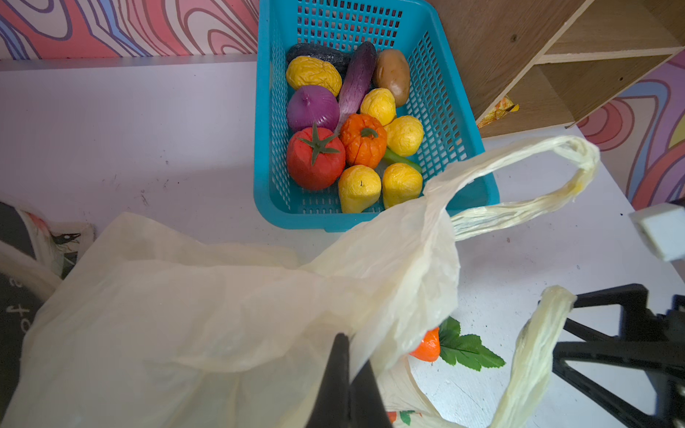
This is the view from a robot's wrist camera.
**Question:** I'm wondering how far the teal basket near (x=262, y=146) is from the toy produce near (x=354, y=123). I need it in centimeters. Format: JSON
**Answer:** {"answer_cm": 14.1}

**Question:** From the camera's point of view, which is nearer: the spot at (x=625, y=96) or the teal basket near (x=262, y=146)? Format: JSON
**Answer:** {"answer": "teal basket near (x=262, y=146)"}

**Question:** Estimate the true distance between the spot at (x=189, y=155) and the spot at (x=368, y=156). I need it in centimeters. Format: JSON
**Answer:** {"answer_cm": 24.3}

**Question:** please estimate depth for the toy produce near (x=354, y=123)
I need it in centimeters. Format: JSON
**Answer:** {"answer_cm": 33.2}

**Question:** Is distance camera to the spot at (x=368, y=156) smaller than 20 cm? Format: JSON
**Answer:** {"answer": false}

